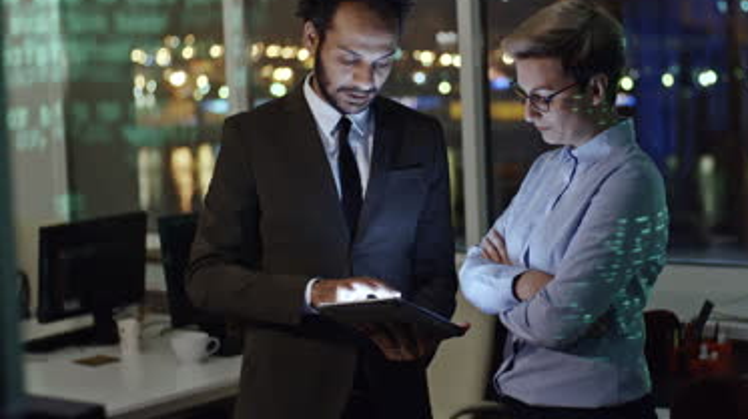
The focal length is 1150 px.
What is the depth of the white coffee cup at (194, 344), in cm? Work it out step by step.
Opposite edges: (170, 345), (219, 345)
Real size ≈ 14.7 cm
Size in the image = 219 − 170 = 49 px
Depth = focal length × real size / size in the image = 1150 × 14.7 / 49 = 345.0 cm
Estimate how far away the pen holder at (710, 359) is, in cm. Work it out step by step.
Opposite edges: (688, 360), (732, 360)
Real size ≈ 11.7 cm
Size in the image = 732 − 688 = 44 px
Depth = focal length × real size / size in the image = 1150 × 11.7 / 44 = 305.8 cm
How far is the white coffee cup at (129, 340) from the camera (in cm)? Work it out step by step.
Opposite edges: (127, 317), (131, 357)
Real size ≈ 12.5 cm
Size in the image = √((131 − 127)² + (357 − 317)²) = 40 px
Depth = focal length × real size / size in the image = 1150 × 12.5 / 40 = 359.4 cm
